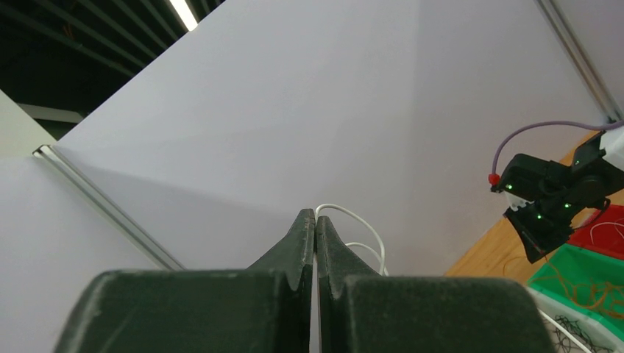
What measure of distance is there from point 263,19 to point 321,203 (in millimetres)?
478

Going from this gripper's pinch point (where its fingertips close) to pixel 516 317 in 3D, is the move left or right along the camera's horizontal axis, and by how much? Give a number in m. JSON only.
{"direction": "right", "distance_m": 0.021}

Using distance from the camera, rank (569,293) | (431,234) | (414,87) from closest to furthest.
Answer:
(569,293), (414,87), (431,234)

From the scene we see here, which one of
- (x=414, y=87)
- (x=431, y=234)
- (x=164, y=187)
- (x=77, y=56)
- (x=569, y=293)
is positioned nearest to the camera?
(x=569, y=293)

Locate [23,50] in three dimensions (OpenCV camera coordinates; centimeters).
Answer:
(-221.4, -97.6, 237.1)

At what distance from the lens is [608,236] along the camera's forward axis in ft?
2.078

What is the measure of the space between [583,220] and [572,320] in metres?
0.309

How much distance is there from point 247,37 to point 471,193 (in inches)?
29.07

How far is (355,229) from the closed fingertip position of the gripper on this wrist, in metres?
0.731

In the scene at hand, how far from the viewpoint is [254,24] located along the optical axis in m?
0.763

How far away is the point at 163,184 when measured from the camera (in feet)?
2.522

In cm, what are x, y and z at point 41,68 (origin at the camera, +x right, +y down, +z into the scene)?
(-227.2, -92.0, 258.3)

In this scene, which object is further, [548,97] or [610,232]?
[548,97]

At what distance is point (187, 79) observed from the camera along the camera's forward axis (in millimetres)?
752

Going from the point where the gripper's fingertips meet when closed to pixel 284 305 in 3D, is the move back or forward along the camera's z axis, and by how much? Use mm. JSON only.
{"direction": "back", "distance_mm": 107}

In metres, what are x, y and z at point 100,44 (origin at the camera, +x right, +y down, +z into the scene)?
(-1.857, -1.157, 2.683)

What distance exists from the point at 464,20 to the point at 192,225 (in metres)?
0.895

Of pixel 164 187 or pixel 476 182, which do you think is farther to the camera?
pixel 476 182

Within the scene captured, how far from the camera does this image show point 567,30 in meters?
0.878

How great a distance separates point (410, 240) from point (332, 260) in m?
0.861

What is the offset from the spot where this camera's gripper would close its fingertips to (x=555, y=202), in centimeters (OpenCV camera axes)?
(38.0, 1.8, 35.0)

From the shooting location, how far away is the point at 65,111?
2.963 meters

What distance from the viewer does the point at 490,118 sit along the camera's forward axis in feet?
2.940

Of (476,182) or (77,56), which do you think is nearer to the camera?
(476,182)

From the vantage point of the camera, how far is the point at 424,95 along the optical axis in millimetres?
855

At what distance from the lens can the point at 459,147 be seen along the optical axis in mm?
890

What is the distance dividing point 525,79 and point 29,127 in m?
1.674
